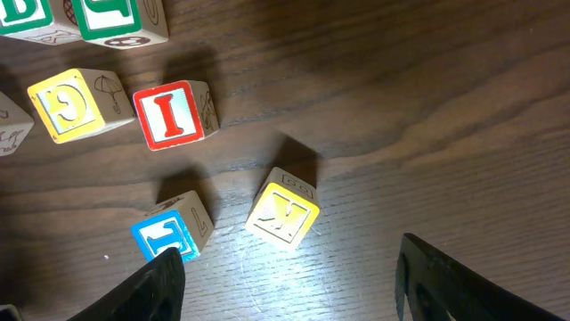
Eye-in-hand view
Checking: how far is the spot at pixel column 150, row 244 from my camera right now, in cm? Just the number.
16
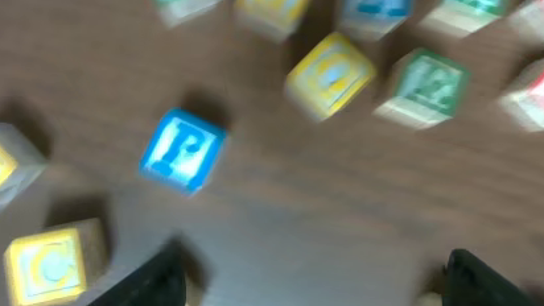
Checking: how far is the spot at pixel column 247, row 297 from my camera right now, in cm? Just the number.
24
